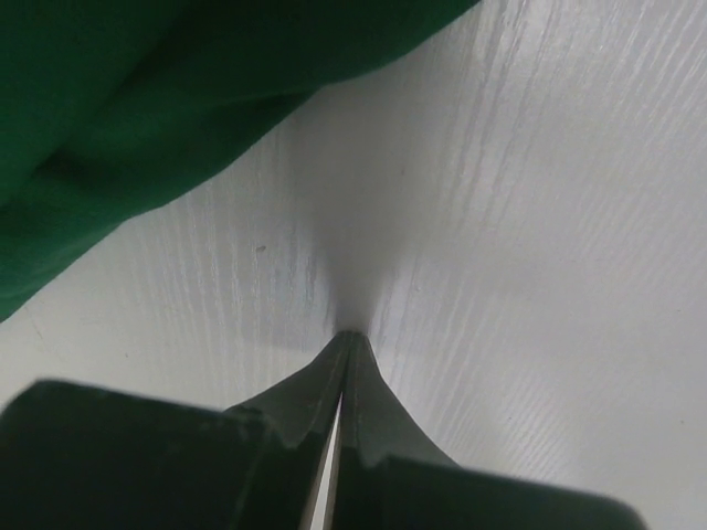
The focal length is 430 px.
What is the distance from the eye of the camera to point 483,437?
0.199 metres

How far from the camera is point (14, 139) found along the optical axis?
0.075 m

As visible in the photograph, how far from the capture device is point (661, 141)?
0.331 feet

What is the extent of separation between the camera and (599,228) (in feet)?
0.388

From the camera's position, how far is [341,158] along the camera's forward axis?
102 mm

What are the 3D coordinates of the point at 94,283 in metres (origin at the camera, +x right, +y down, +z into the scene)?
(-0.078, 0.004, 0.129)

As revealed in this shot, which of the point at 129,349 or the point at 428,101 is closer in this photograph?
the point at 428,101

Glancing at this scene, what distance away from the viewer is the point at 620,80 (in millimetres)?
91

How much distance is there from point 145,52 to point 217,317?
0.287ft

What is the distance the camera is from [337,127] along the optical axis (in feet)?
0.315

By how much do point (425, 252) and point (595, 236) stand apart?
48 millimetres

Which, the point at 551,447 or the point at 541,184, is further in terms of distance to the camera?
the point at 551,447

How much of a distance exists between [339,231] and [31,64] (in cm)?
7.2

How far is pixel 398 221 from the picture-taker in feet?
0.379

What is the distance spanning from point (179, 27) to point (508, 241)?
0.094m

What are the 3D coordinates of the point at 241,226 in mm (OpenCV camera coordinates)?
(-30, -12, 116)

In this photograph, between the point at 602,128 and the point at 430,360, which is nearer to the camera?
the point at 602,128

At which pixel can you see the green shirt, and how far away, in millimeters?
(123, 99), 73 millimeters
